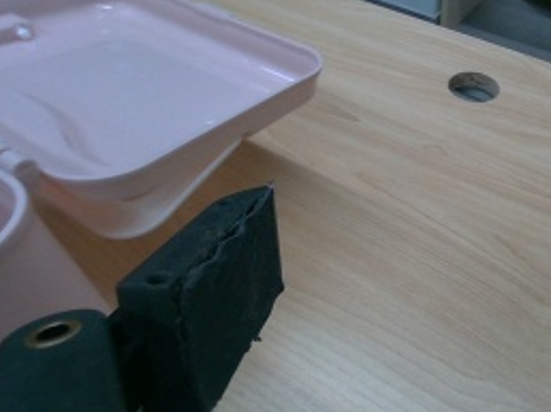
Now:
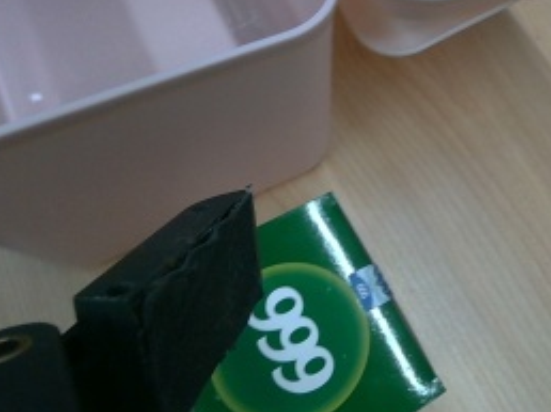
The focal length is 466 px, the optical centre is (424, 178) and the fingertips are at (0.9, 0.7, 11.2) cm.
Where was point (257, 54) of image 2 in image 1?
out of view
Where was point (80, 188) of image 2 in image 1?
out of view
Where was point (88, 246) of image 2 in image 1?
out of view
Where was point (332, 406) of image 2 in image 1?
out of view
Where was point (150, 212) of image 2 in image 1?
out of view
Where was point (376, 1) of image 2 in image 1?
[94, 195]
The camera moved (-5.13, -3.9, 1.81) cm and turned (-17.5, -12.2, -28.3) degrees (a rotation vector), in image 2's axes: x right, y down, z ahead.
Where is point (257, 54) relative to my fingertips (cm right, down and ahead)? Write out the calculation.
Match in image 1: out of view, so can't triangulate
Depth by eye ≈ 14.9 cm
Right of the camera = (x - centre x) · depth / focal length = (257 - 424) · 14.9 / 466 = -5.3 cm
Down from the camera = (y - centre y) · depth / focal length = (54 - 178) · 14.9 / 466 = -4.0 cm
From the fingertips = (right, down, depth) - fingertips = (-5.3, -4.0, 14.9) - (0.9, 0.7, 11.2) = (-6.2, -4.7, 3.7) cm
Would closing now pinch that exact spot? no
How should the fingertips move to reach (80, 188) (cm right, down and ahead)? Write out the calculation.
Match in image 1: out of view, so can't triangulate
Depth by eye ≈ 16.7 cm
Right of the camera ≈ -12.5 cm
Down from the camera ≈ 0.4 cm
From the fingertips = (right, down, depth) - fingertips = (-12.5, 0.4, 16.7) - (0.9, 0.7, 11.2) = (-13.4, -0.3, 5.5) cm
Would closing now pinch that exact spot? no
